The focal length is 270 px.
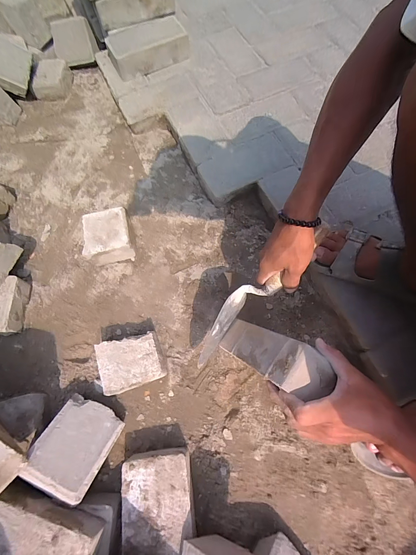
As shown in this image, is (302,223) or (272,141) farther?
(272,141)

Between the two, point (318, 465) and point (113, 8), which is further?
point (113, 8)

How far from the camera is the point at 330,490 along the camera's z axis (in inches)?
18.31

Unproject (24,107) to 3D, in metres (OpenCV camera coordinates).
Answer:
(-0.536, -0.496, 0.786)

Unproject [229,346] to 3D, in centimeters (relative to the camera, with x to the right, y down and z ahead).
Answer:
(3.7, 11.9, 46.6)

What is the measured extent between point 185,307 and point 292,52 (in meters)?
0.761

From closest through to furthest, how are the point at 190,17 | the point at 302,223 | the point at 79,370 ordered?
1. the point at 302,223
2. the point at 79,370
3. the point at 190,17

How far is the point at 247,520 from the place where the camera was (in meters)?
0.455

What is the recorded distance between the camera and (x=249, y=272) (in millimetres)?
601

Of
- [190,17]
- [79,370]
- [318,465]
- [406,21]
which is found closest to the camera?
[406,21]

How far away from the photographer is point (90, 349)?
1.839 ft

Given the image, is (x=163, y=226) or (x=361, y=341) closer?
(x=361, y=341)

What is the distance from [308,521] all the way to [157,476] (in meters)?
0.267

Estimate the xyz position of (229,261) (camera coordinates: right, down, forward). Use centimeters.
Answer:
(5.0, -3.7, 61.3)

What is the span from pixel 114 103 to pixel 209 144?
346 mm

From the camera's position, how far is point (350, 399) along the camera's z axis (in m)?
0.296

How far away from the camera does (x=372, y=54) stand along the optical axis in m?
0.301

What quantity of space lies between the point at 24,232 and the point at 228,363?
22.75 inches

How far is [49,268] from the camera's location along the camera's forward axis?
0.625 meters

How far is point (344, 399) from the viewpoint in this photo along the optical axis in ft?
0.972

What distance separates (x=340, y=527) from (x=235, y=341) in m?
0.354

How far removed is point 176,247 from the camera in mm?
630

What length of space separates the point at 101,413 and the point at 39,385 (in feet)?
0.521
